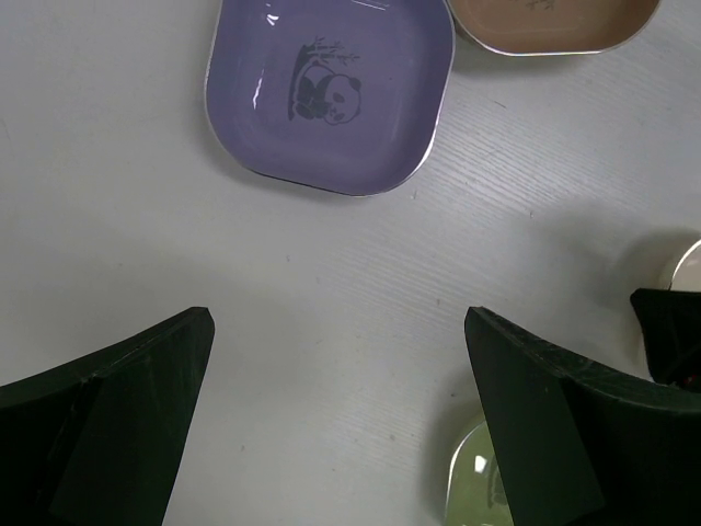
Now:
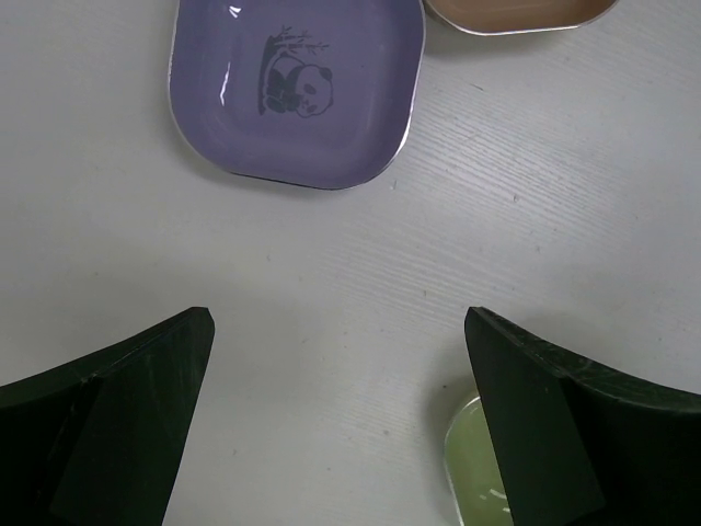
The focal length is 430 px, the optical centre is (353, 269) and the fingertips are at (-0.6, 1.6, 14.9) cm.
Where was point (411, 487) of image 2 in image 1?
[413, 493]
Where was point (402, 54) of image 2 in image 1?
[430, 69]
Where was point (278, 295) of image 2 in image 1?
[292, 296]
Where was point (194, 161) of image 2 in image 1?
[223, 160]
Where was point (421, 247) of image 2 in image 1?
[437, 256]
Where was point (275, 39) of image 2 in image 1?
[308, 49]
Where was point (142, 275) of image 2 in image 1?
[158, 270]
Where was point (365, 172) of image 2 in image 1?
[388, 181]
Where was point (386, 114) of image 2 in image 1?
[411, 126]
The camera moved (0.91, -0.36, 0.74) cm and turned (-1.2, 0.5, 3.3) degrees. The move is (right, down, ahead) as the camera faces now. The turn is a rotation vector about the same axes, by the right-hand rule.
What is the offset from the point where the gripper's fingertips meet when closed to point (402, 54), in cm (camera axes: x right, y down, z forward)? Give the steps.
Same point in image 1: (430, 69)
Lens distortion: small
Corrected for the turn = (430, 69) rotated by (1.2, -0.5, -3.3) degrees = (415, 54)
Parallax in x = 415 − 402 = 13 px
Pixels from centre = 415 − 353 = 62 px
Depth = (focal length × move right − pixels from centre × move ahead) ÷ parallax = (430 × 0.91 − 62 × 0.74) ÷ 13 = (391.3 − 45.88) ÷ 13 = 345.42 ÷ 13 = 26.6 cm
Right of the camera ≈ 3.0 cm
Down from the camera ≈ -13.5 cm
Offset = (right, down, depth) − fingertips = (3.0, -13.5, 26.6) − (-0.6, 1.6, 14.9) = (3.6, -15.1, 11.7) cm
Between the fingers? no
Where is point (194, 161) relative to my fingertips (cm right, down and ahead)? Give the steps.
Same point in image 1: (223, 160)
Lens distortion: small
Corrected for the turn = (223, 160) rotated by (1.2, -0.5, -3.3) degrees = (212, 158)
Parallax in x = 212 − 194 = 18 px
Pixels from centre = 212 − 353 = -141 px
Depth = (focal length × move right − pixels from centre × move ahead) ÷ parallax = (430 × 0.91 − (-141) × 0.74) ÷ 18 = (391.3 − (-104.34)) ÷ 18 = 495.64 ÷ 18 = 27.5 cm
Right of the camera = (x − centre x) × depth ÷ focal length = (194 − 353) × 27.5 ÷ 430 = -10.2 cm
Down from the camera = (y − centre y) × depth ÷ focal length = (161 − 269) × 27.5 ÷ 430 = -6.9 cm
Offset = (right, down, depth) − fingertips = (-10.2, -6.9, 27.5) − (-0.6, 1.6, 14.9) = (-9.6, -8.5, 12.6) cm
Between the fingers? no
